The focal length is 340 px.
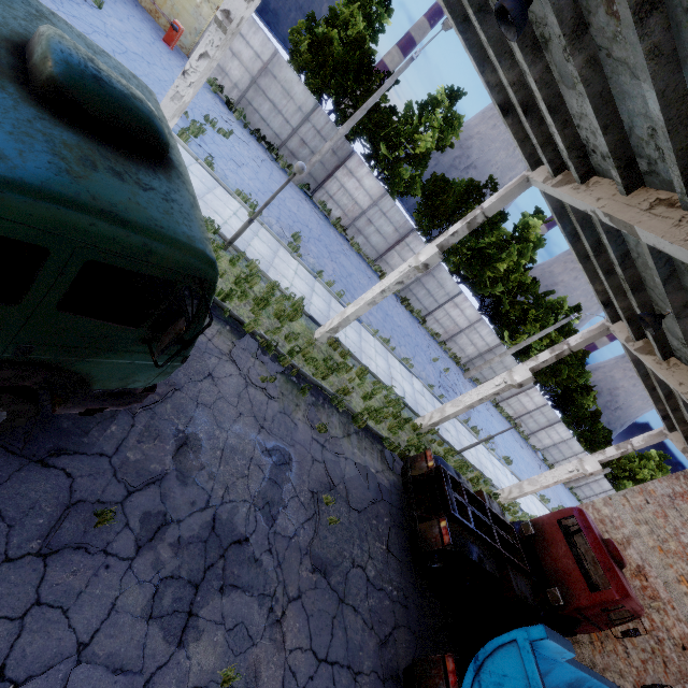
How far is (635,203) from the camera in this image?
5656 mm

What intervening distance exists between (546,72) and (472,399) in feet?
33.0

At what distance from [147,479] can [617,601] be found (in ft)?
43.0

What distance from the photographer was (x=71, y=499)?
4383 millimetres

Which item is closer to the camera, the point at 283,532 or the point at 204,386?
the point at 283,532

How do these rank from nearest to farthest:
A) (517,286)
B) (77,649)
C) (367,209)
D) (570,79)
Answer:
(77,649), (570,79), (367,209), (517,286)

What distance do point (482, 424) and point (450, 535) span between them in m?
16.5

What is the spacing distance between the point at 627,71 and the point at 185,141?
12.6 m

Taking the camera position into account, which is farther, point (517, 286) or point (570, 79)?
point (517, 286)

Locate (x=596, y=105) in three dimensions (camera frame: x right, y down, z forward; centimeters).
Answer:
(379, -358, 517)

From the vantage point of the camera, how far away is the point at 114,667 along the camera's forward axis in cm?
387

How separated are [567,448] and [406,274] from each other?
35.3 metres

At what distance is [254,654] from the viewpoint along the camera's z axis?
16.5ft

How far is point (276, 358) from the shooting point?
31.0ft

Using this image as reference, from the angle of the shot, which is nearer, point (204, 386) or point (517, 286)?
point (204, 386)

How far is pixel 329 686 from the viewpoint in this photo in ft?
18.4

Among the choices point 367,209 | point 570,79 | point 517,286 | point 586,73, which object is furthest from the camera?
point 517,286

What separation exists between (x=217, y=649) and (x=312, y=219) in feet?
59.9

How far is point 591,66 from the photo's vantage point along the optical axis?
4.91 meters

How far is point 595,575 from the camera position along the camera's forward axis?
44.5 ft

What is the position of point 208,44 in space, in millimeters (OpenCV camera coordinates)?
(-2857, -6289, 7227)

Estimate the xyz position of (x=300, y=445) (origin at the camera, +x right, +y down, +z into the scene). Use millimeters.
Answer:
(-1045, 2439, 8258)

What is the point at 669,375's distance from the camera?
30.1 ft
